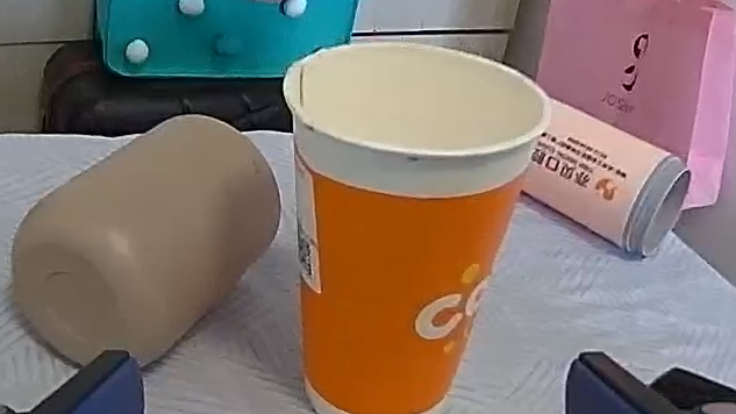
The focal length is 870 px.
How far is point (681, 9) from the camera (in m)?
0.991
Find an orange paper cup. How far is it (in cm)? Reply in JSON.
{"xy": [400, 249], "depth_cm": 26.8}
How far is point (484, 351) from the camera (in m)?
0.384
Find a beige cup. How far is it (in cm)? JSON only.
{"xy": [144, 237], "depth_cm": 30.7}
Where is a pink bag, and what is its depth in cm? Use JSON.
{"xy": [638, 75], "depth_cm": 107.1}
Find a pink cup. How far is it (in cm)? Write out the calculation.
Position in the image: (609, 185)
Opposite edges: (580, 226), (625, 131)
Size in pixels = sqrt((625 - 580)^2 + (226 - 131)^2) = 105 px
Real size ≈ 6.1 cm
Depth = focal length * real size / size in pixels = 870 * 6.1 / 105 = 50.5 cm
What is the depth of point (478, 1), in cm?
135.0
